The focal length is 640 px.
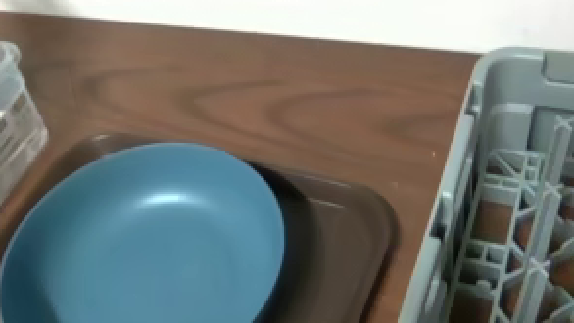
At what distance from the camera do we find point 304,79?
60.0 centimetres

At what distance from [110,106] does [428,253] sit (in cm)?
38.8

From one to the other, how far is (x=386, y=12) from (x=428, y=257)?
1.036ft

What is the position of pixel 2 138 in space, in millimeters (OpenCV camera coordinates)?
(-240, -20, 527)

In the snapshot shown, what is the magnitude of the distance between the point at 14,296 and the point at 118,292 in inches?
2.86

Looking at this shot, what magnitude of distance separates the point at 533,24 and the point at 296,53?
0.21m

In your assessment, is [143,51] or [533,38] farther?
[143,51]

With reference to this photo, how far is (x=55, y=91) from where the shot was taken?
0.65m

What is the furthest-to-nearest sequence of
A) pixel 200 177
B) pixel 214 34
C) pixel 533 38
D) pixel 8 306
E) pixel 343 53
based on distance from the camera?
pixel 214 34 > pixel 343 53 > pixel 533 38 > pixel 200 177 > pixel 8 306

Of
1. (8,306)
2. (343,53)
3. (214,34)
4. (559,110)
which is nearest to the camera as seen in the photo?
(8,306)

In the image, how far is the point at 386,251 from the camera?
0.45 m

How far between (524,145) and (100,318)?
0.33 meters

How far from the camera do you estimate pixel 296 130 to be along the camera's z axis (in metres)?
0.55

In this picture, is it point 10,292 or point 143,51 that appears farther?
point 143,51

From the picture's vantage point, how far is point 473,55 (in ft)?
1.92

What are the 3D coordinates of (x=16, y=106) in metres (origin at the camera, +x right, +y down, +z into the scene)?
(-0.232, -0.047, 0.536)

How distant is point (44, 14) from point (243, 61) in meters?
0.28

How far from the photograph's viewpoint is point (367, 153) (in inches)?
20.62

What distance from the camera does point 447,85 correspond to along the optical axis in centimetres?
56.5

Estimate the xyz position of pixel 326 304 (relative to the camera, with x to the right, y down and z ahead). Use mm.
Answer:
(26, 98, 431)

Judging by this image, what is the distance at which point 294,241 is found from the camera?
471mm

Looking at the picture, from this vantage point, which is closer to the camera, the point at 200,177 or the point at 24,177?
the point at 200,177

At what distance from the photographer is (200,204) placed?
0.49 meters
